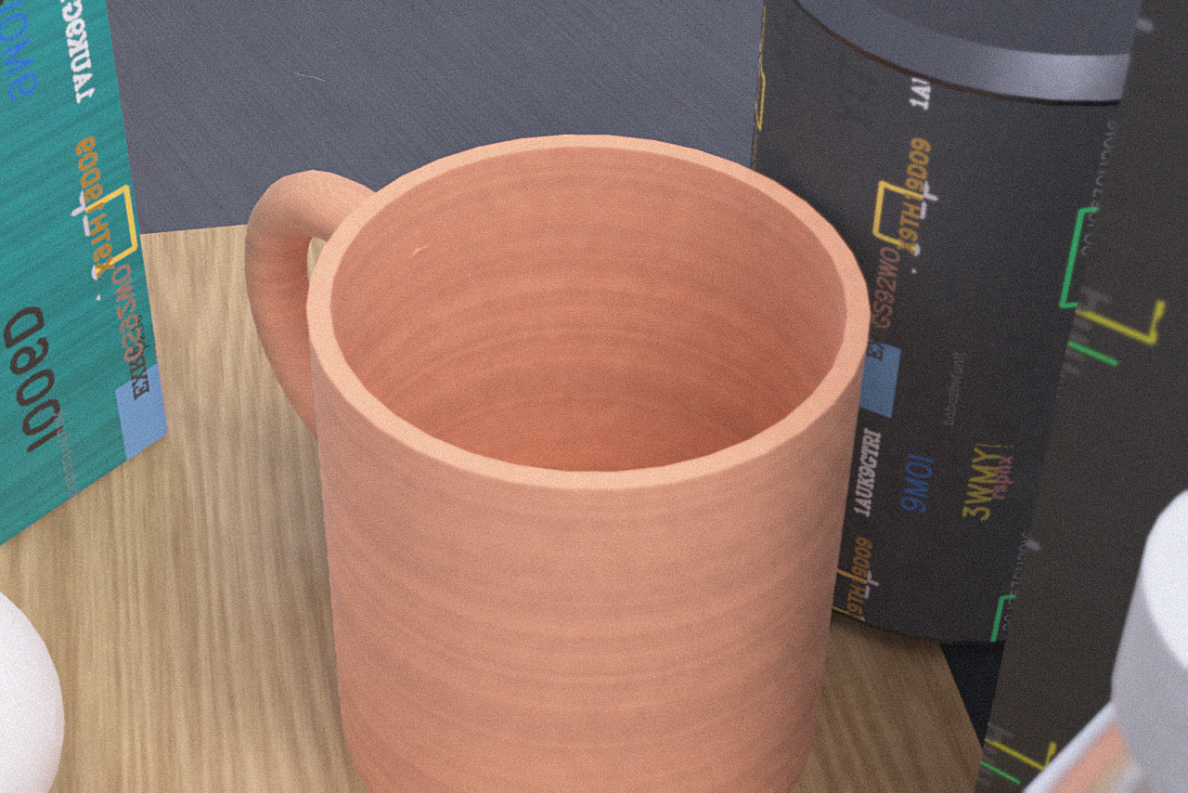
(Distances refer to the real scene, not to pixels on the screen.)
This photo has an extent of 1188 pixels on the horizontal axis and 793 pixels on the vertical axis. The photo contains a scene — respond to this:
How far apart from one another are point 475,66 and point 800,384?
0.181 meters

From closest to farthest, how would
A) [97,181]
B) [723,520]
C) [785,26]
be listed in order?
[723,520], [785,26], [97,181]

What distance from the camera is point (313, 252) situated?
42.5cm

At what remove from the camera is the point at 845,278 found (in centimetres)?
29.4

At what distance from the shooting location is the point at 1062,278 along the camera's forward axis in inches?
11.75

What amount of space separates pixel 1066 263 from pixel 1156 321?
7.9 centimetres

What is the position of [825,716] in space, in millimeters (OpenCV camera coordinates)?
(36, 49, 341)

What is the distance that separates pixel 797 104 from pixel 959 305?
35 mm

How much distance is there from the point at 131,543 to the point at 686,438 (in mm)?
95

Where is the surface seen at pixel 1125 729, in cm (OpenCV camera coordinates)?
(4.0, 2.5, 16.6)

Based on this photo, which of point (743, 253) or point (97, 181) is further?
point (97, 181)

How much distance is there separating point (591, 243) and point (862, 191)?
0.151 feet

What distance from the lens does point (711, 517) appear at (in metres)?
0.271

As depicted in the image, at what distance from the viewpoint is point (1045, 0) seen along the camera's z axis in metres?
0.290

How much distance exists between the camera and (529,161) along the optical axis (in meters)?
0.316

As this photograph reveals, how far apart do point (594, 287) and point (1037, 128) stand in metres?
0.078

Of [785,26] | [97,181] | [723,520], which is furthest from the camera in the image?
[97,181]

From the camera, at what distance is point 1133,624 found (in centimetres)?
16.3

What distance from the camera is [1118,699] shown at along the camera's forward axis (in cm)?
16.7

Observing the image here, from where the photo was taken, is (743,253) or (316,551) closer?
(743,253)

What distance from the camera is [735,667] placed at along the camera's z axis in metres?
0.293

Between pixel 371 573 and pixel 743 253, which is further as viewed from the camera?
pixel 743 253

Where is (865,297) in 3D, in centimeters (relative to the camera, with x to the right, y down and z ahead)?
(3.6, -1.3, 29.1)
